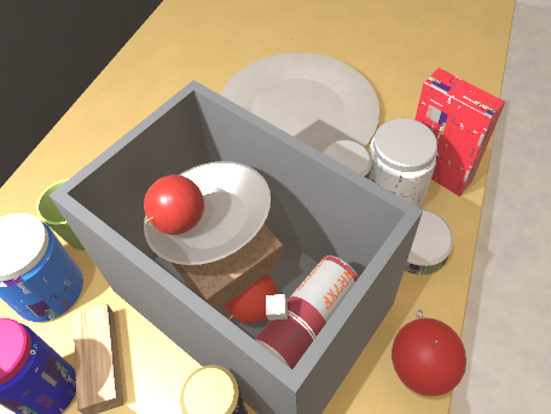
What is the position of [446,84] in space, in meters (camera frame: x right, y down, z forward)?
(0.219, -0.157, 0.650)

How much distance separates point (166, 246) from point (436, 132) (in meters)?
0.386

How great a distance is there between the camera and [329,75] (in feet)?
2.939

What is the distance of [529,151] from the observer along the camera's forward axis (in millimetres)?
1671

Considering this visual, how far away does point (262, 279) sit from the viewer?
25.04 inches

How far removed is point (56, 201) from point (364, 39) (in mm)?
656

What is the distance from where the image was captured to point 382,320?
2.178 feet

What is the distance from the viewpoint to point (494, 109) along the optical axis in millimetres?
623

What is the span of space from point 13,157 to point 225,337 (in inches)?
23.95

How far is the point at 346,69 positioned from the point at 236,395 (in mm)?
589

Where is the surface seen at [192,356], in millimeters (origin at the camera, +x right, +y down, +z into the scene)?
(-95, 172, 646)

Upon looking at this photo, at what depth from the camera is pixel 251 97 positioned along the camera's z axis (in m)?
0.880

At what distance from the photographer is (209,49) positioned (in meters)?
0.961

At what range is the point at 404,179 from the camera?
0.662 metres

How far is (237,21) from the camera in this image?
3.291 ft

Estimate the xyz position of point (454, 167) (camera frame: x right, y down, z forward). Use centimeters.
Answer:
(25.2, -5.5, 72.3)
